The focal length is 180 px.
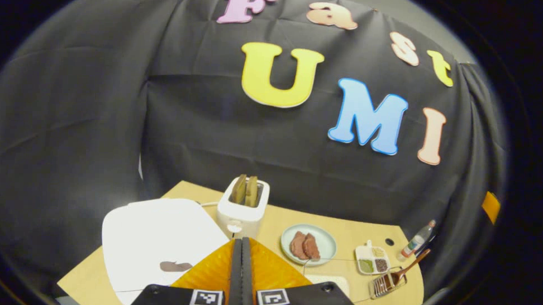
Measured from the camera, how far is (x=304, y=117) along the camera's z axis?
73.9cm

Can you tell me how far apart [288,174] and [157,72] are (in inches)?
36.08

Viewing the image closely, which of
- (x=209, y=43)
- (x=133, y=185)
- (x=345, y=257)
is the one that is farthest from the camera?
(x=133, y=185)

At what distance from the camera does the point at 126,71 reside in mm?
560

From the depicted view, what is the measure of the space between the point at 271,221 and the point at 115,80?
1026mm

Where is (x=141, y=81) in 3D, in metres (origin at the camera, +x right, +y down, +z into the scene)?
(-0.647, -0.442, 0.674)

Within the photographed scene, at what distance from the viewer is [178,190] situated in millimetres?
764

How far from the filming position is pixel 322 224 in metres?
0.707

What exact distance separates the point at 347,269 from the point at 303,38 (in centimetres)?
104.3

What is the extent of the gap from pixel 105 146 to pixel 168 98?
433mm

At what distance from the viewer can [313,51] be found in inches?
25.85

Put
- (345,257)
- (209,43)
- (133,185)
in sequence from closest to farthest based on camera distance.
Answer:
(345,257)
(209,43)
(133,185)

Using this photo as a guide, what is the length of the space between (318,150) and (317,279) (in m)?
0.570

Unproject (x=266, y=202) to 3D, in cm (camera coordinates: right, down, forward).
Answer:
(-1.2, 17.7, 54.0)

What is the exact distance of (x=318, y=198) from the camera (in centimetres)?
82.4

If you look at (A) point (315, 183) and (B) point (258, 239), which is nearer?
(B) point (258, 239)

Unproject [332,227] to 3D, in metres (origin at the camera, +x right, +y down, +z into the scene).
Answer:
(0.285, 0.366, 0.692)

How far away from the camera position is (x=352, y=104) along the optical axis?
0.690 metres

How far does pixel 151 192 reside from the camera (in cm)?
95.6

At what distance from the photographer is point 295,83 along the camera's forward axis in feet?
2.317

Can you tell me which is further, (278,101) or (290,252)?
(278,101)

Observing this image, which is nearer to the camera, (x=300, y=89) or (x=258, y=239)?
(x=258, y=239)

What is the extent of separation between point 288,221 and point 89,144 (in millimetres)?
984
